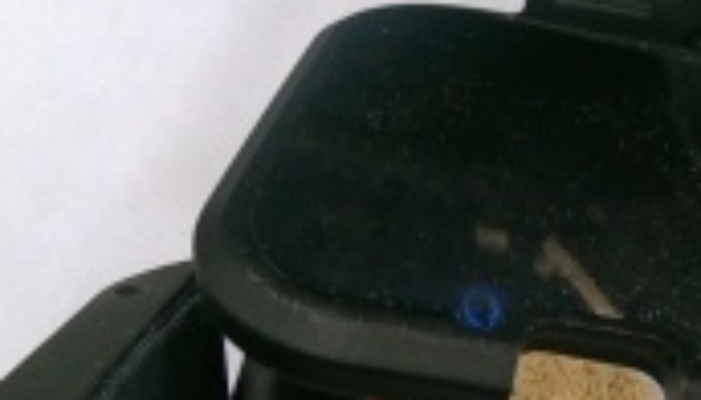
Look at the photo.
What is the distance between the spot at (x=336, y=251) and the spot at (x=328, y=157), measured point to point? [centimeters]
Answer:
1.3 cm
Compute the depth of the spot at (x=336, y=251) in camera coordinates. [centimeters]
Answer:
8.1 cm
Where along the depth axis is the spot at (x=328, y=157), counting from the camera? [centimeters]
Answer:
9.1 cm
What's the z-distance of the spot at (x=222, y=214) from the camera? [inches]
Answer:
3.3 in
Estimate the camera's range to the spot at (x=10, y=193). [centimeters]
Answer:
22.4 cm
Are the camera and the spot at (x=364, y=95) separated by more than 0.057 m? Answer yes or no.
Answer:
Yes
